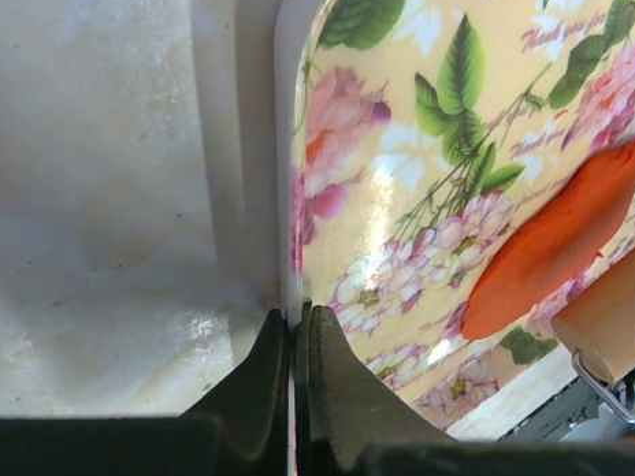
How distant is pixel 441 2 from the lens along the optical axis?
12.0 cm

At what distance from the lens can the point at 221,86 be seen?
102 millimetres

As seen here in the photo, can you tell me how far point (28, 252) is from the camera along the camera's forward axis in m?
0.097

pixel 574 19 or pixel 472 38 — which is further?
pixel 574 19

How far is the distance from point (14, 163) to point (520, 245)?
17.1 cm

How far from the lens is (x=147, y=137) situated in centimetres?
9.9

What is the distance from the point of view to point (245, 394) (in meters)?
0.089

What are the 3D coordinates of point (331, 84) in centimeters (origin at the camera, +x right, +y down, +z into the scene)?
(0.3, -3.0, 11.5)

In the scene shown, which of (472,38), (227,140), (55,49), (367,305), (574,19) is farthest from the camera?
(367,305)

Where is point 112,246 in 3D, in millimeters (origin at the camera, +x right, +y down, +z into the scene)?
(-38, 2, 108)

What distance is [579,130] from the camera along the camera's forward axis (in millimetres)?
192

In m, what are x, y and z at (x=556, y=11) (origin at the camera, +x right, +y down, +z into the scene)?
(0.058, -0.055, 0.146)

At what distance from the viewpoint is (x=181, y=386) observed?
0.146m

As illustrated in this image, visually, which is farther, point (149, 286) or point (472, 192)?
point (472, 192)

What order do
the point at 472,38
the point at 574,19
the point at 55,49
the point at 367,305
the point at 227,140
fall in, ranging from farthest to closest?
the point at 367,305
the point at 574,19
the point at 472,38
the point at 227,140
the point at 55,49

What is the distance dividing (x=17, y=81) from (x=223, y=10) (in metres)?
0.033

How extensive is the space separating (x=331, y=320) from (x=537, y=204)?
0.105 m

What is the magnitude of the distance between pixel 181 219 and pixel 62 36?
42mm

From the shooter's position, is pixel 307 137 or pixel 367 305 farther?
pixel 367 305

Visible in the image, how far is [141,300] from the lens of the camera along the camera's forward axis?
0.396ft

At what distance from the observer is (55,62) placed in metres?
0.082

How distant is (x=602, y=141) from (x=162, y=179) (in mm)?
165
